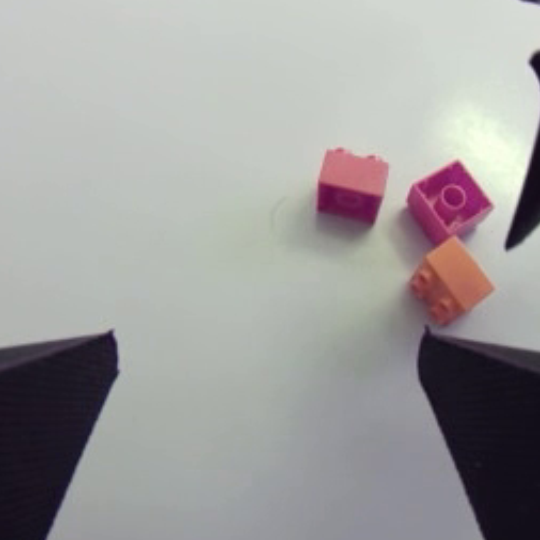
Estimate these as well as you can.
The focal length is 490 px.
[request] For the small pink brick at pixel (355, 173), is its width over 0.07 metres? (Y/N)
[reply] N.
